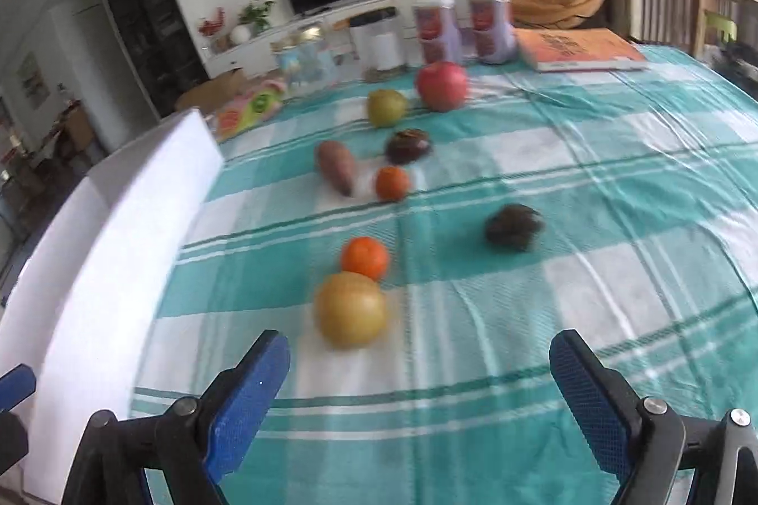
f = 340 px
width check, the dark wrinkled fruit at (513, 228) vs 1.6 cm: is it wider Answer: yes
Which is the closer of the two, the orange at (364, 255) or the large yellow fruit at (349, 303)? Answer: large yellow fruit
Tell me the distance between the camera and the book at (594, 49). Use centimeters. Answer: 44.0
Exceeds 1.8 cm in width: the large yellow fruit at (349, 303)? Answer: yes
